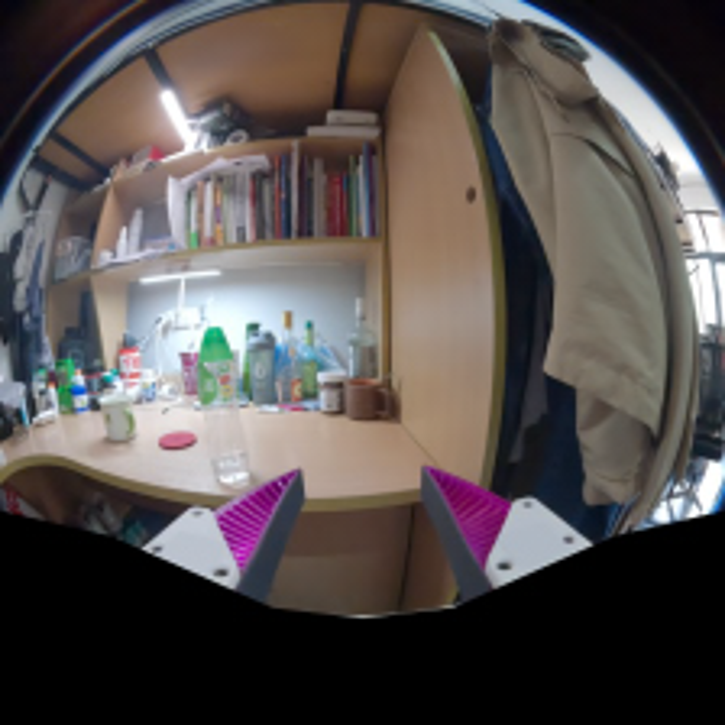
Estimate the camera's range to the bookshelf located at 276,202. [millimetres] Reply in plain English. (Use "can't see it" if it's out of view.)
The camera is 675 mm from the bookshelf located at 276,202.
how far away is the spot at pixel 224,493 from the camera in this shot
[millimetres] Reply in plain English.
334 mm.
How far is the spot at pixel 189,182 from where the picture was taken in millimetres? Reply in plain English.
That's 620 mm.
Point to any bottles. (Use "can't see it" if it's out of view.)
218,364
